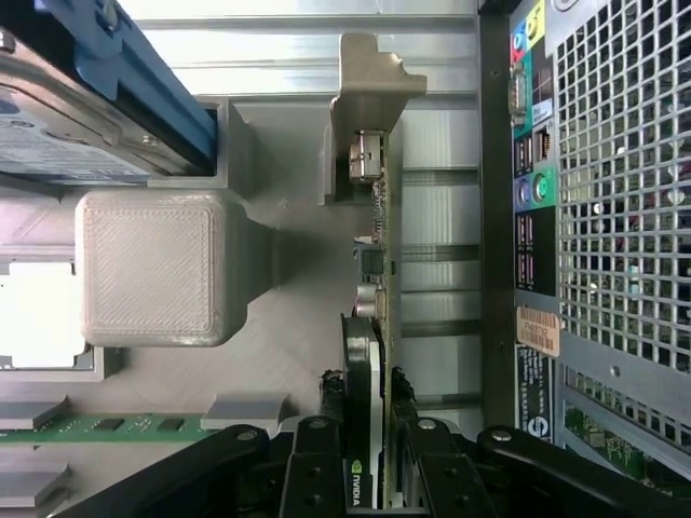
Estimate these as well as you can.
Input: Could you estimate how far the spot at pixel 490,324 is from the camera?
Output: Approximately 20.9 cm
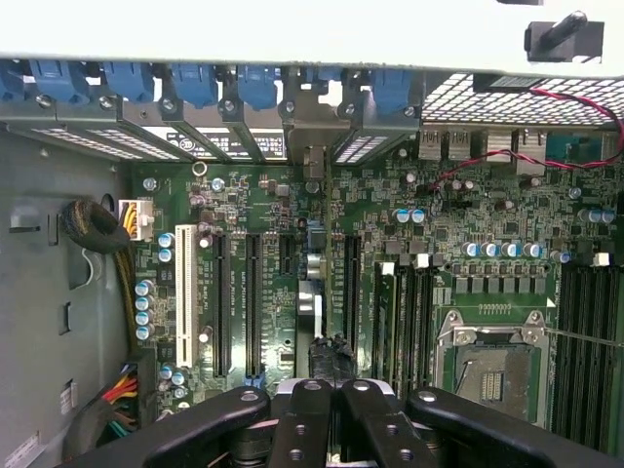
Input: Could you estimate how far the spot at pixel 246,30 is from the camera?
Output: Approximately 8.7 cm
